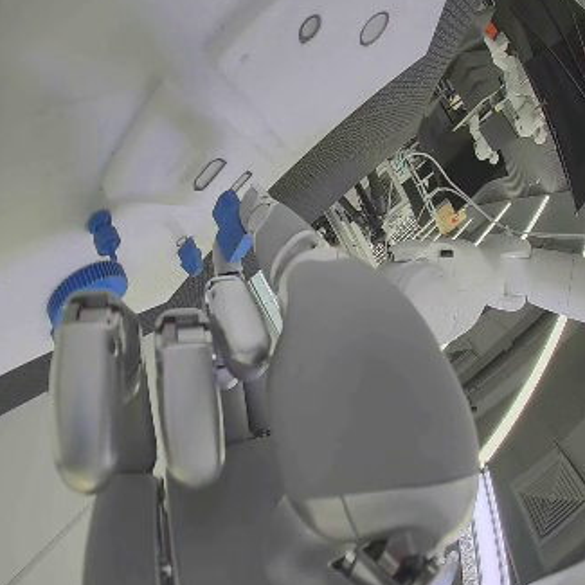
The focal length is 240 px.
what depth is point (103, 130) at
Measure in inches.
2.7 inches

Is point (152, 270) at a shallower depth than point (238, 180)? Yes or no?
no

Distance from point (150, 161) to point (101, 213), in inches?
1.4 inches

Determine whether point (150, 161) is located at a distance greater than 3 inches from the camera. Yes or no?
yes

Please tell me the depth of point (198, 87) as seen from the camera. Measure in inches.
3.3 inches

